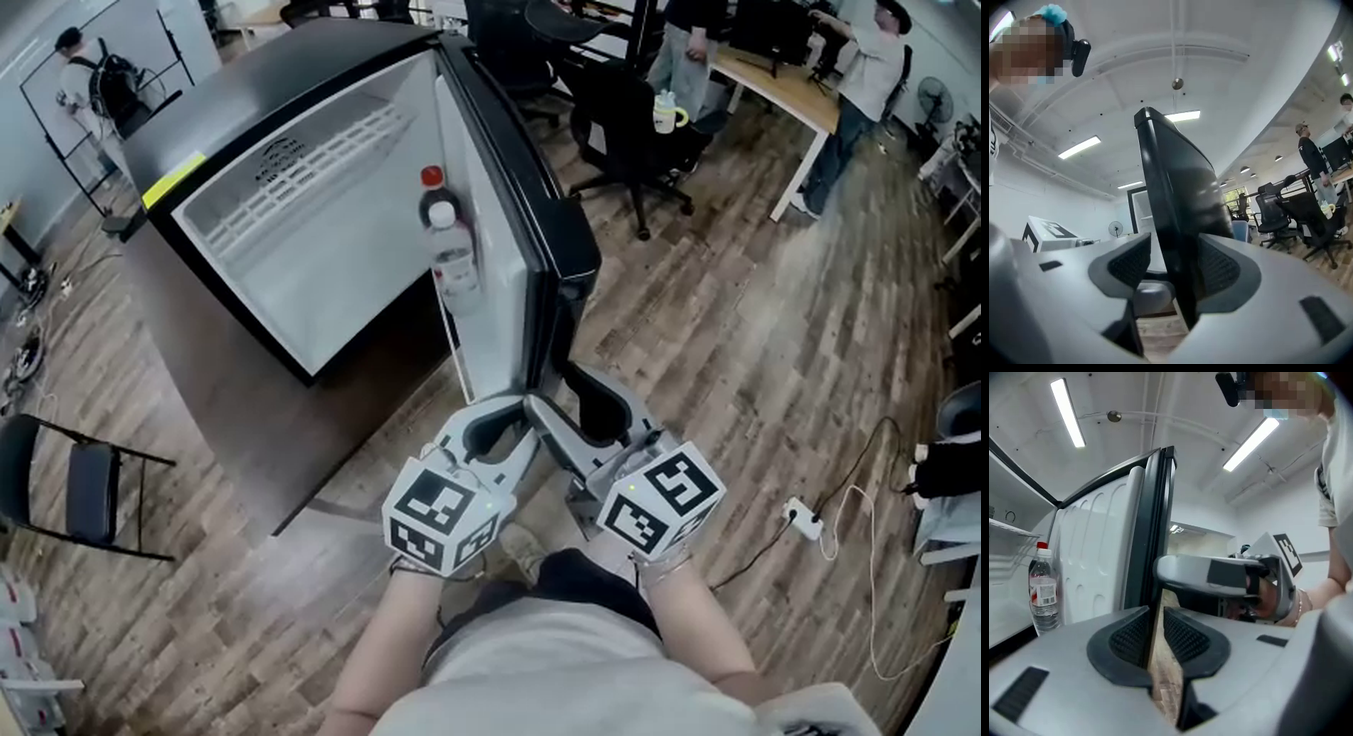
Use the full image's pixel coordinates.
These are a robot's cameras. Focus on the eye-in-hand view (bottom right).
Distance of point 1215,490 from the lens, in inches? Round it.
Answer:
Estimated at 114 inches.
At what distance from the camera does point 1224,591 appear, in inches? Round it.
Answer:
The depth is 3 inches.
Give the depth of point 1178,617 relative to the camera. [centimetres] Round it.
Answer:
I'd estimate 9 centimetres.
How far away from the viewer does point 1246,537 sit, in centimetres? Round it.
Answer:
The camera is 296 centimetres from point 1246,537.
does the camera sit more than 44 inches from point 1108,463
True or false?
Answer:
true
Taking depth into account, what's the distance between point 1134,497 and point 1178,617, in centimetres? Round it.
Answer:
Straight line: 15 centimetres.
